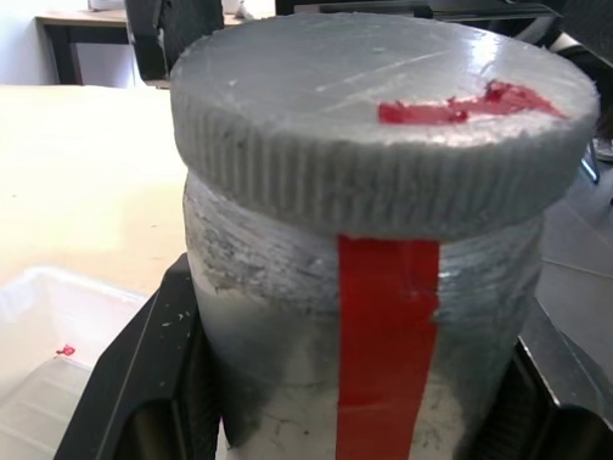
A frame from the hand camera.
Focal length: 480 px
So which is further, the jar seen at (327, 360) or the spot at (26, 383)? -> The spot at (26, 383) is further away.
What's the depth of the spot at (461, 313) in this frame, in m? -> 0.055 m or so.
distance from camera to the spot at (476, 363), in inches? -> Depth: 2.3 in.
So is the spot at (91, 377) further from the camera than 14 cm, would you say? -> no
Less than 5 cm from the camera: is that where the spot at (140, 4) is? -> no
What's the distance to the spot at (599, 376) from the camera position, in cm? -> 6.1 cm from the camera.
